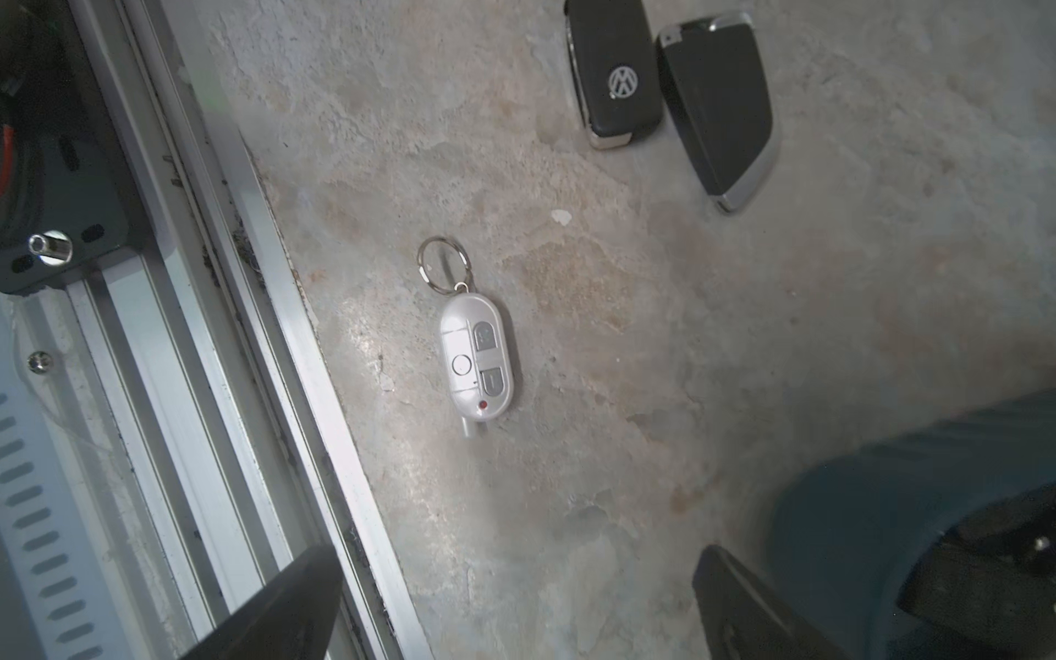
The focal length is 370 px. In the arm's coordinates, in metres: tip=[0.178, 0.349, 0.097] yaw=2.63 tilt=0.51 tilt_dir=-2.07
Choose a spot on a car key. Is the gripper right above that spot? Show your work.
Car key: pixel (474, 353)
Going straight down, the gripper lands at: (517, 465)
Error right in the picture ~ -0.020 m
Error up in the picture ~ 0.051 m
Picture right, in the arm's axes = (cos(yaw), sin(yaw)) = (cos(2.63), sin(2.63)) = (-0.872, 0.490)
Picture up, in the arm's axes = (-sin(yaw), cos(yaw)) = (-0.490, -0.872)
Move = error right * picture right + error up * picture up = -0.020 * (-0.872, 0.490) + 0.051 * (-0.490, -0.872) = (-0.008, -0.054) m
Goal = tip + move = (0.178, 0.349) + (-0.008, -0.054) = (0.170, 0.295) m
Length of the move = sqrt((-0.008)**2 + (-0.054)**2) = 0.055 m
Lined up (within 0.02 m)? 0.055 >= 0.02, so no
